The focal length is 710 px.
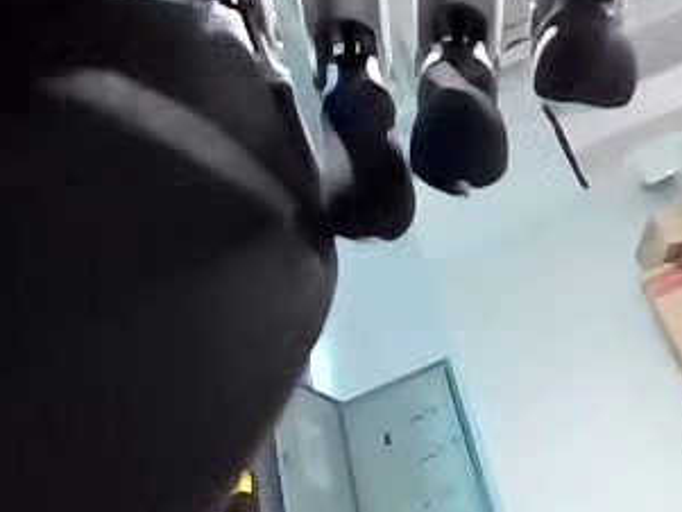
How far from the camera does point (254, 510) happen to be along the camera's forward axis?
80.6 centimetres

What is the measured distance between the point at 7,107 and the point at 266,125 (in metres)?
0.027

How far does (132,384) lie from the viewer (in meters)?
0.068

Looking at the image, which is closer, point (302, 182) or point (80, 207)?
point (80, 207)

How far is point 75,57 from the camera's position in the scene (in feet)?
0.214

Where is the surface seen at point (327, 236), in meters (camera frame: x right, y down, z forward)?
(-0.002, -0.003, 0.097)

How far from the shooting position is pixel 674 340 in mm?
1351

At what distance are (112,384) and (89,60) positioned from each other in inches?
1.15

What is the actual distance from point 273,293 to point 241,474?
2.2 centimetres

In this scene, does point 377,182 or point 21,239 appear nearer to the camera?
point 21,239

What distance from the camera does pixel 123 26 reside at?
0.069 metres

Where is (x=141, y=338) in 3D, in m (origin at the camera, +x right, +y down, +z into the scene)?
(-0.019, 0.008, 0.068)

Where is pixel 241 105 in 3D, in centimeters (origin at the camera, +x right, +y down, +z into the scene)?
(-1.1, -1.6, 7.8)

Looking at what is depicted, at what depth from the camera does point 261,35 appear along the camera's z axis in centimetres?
10.4

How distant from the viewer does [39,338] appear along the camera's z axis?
0.062 metres

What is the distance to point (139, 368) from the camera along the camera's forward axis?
68mm

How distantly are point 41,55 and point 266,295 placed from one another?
32mm

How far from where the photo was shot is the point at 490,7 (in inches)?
4.35
